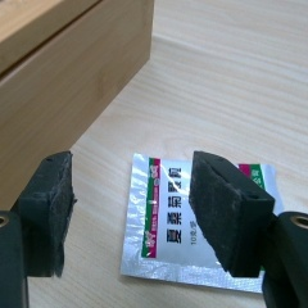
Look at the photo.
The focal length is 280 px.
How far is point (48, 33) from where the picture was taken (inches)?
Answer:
5
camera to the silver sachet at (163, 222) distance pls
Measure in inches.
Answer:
6
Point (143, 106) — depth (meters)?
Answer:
0.20
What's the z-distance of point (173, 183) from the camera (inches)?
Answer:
6
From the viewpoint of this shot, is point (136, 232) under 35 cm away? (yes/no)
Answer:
yes
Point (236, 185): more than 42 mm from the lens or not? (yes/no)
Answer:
yes
